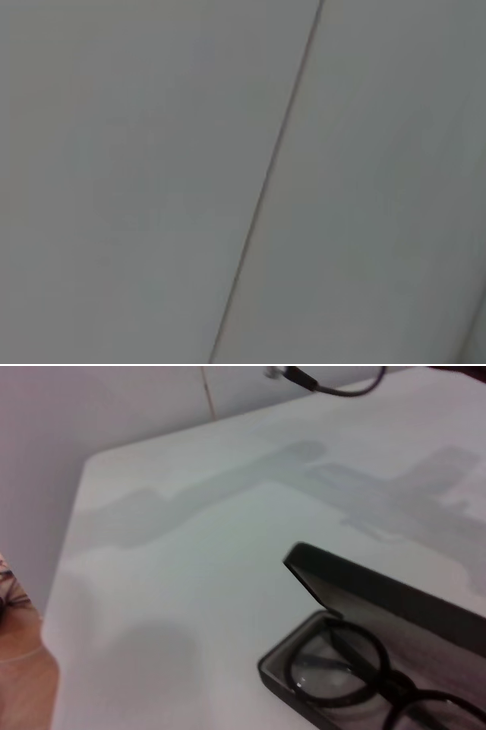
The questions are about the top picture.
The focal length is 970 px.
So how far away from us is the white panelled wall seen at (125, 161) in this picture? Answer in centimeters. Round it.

41cm.

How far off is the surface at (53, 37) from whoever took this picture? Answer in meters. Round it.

0.35m.

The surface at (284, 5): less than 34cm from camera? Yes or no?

No.

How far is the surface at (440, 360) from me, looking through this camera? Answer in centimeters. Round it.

80cm.

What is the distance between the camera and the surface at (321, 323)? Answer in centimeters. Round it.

60cm.

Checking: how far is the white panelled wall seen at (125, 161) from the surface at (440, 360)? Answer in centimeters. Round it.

48cm.

